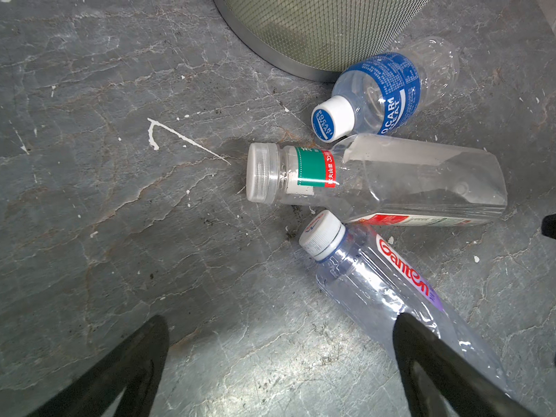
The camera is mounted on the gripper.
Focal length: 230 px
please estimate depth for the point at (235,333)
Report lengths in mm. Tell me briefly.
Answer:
The distance between the lens and the point at (235,333) is 168 mm.
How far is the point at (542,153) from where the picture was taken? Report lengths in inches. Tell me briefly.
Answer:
The distance from the camera to the point at (542,153) is 13.3 in.
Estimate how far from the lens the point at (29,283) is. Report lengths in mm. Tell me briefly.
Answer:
The point at (29,283) is at a depth of 142 mm.
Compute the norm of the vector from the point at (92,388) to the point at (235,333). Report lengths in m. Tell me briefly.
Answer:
Taking depth into account, the point at (92,388) and the point at (235,333) are 0.112 m apart.
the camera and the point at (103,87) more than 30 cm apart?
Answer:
No
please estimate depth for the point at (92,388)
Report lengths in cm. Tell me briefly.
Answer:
The z-distance from the camera to the point at (92,388) is 6.4 cm.
